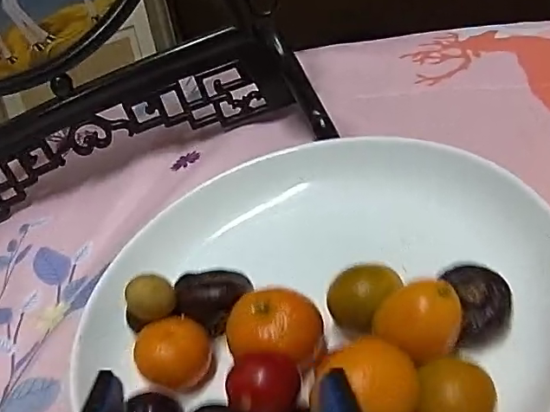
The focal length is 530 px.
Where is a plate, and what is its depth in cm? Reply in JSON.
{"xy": [292, 217], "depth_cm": 33.1}
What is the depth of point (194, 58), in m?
0.413
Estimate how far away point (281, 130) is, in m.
0.435
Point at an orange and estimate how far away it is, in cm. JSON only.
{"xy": [422, 318], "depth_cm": 19.4}
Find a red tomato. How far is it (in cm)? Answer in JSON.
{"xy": [263, 381], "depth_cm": 20.6}
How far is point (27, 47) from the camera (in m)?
0.390
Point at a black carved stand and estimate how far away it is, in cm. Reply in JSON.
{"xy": [234, 76], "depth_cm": 43.1}
